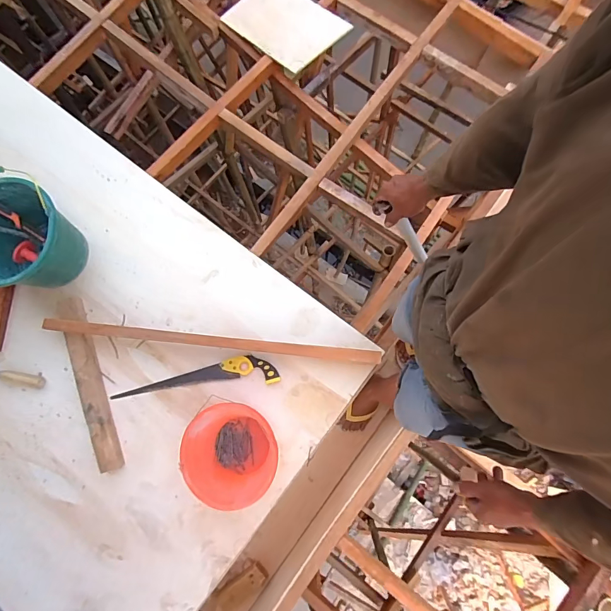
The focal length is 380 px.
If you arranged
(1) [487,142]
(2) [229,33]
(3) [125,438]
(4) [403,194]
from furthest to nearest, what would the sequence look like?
(2) [229,33], (3) [125,438], (4) [403,194], (1) [487,142]

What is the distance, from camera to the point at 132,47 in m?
1.44

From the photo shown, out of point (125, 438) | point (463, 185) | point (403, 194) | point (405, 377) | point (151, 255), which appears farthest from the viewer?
point (151, 255)

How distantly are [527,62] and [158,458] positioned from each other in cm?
196.9

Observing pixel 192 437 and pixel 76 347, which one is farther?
pixel 76 347

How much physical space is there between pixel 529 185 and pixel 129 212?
1292 mm

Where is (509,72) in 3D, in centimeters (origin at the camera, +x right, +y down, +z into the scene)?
(83.3, -95.4, 152.9)

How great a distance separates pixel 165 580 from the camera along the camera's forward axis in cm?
105.1

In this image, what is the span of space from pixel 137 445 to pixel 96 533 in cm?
25.8

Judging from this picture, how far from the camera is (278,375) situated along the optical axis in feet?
3.76

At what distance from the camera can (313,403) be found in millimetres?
1130

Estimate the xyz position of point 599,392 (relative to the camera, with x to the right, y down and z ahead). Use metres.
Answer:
(0.162, 0.048, 0.208)

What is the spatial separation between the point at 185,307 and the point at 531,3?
1907mm

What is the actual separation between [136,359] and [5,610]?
0.80 m

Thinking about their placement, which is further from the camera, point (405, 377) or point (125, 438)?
point (125, 438)

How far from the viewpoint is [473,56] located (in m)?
1.52

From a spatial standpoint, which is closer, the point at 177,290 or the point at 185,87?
the point at 177,290

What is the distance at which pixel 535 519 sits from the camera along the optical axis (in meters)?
0.51

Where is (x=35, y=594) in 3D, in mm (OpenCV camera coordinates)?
(-759, 814, 1079)

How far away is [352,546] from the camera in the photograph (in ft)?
3.62

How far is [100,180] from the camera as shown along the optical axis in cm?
132.2

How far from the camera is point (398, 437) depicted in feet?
3.79

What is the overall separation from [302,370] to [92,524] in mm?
736
